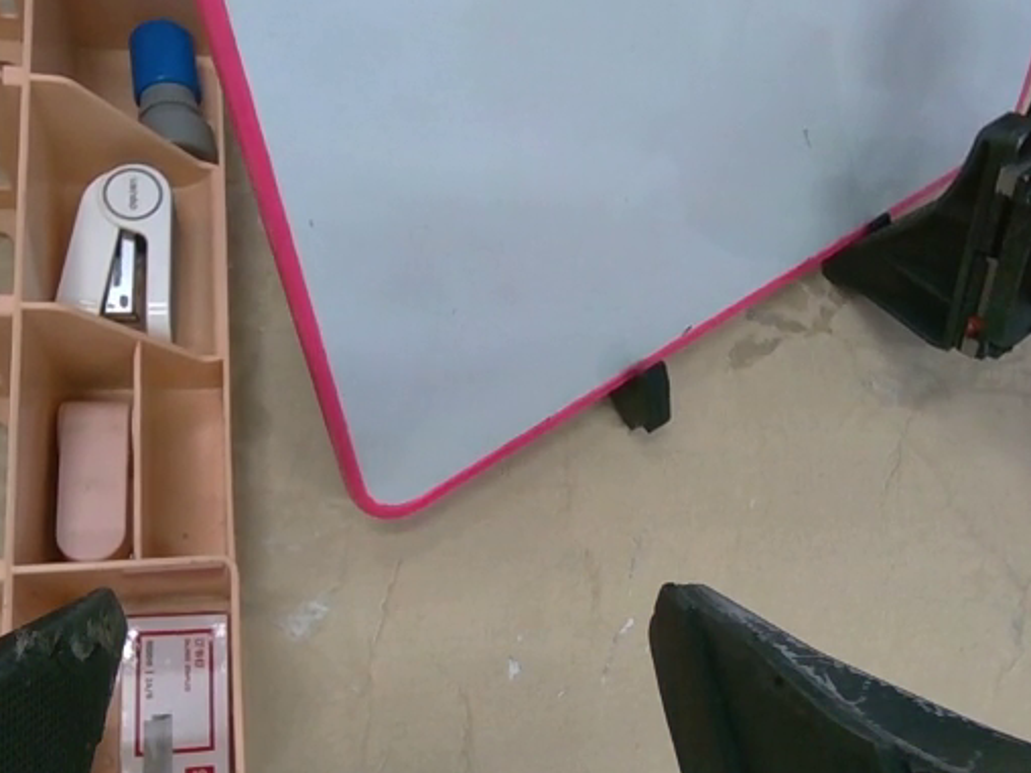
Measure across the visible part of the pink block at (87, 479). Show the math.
True size ~ 2.3 cm
Opposite edges: (58, 479), (129, 480)
Size in the image = sqrt((129 - 58)**2 + (480 - 479)**2) = 71 px
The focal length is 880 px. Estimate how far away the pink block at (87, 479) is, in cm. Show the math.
Depth = focal length * true size / size in the image = 880 * 2.3 / 71 = 28.5 cm
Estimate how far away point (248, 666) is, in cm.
33.4
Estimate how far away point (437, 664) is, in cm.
35.1
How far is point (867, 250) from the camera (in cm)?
41.2
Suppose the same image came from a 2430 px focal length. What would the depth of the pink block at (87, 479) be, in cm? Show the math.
Depth = focal length * true size / size in the image = 2430 * 2.3 / 71 = 78.7 cm
